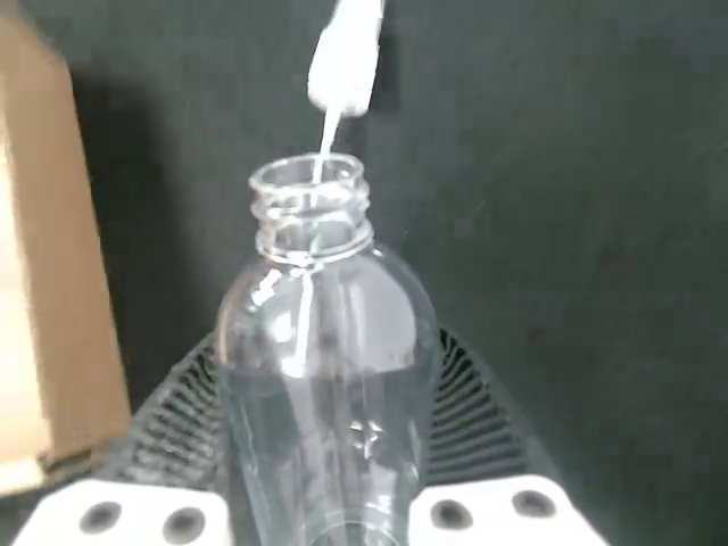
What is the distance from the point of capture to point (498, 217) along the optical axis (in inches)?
7.22

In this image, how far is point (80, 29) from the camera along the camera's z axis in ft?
0.65

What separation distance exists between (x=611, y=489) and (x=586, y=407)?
28 mm

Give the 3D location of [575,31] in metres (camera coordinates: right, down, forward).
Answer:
(0.079, -0.086, 0.189)

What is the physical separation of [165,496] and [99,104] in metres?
0.17

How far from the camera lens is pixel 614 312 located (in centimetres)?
18.0

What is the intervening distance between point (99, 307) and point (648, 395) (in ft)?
0.63

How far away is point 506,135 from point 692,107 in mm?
67

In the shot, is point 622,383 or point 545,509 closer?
point 545,509

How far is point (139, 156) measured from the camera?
19.2cm

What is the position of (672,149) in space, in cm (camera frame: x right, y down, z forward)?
(11.2, -4.2, 18.4)

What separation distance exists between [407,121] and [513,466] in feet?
0.44

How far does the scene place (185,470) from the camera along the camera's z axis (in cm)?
8.7

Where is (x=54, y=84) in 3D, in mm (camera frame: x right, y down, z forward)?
(-106, -65, 182)

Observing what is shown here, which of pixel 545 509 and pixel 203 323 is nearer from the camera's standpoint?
pixel 545 509

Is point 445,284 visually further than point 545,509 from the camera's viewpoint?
Yes

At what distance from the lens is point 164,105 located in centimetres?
19.3

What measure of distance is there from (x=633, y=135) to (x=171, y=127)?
16.7cm

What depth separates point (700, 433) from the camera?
0.576 ft

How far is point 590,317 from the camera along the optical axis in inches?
7.11

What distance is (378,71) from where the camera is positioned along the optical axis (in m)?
0.19
